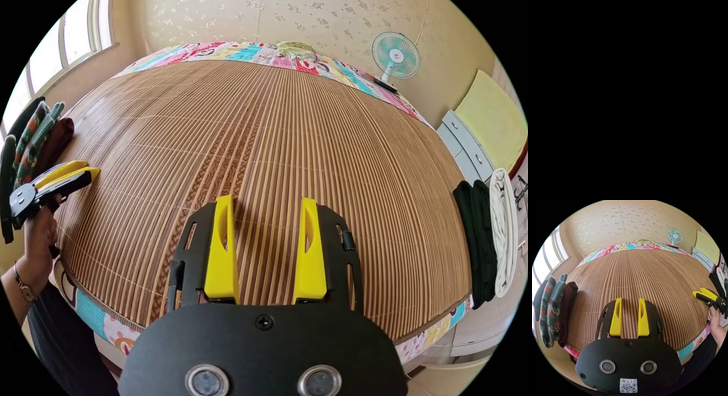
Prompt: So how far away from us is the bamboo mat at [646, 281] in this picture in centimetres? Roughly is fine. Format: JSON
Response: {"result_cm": 22}

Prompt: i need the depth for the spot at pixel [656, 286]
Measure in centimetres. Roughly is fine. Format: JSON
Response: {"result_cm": 20}

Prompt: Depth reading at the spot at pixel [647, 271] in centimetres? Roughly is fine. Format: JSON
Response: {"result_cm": 25}

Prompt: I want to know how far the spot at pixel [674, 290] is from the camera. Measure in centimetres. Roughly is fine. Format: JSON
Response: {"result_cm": 18}

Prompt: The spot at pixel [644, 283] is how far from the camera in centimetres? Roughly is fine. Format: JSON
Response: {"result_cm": 21}

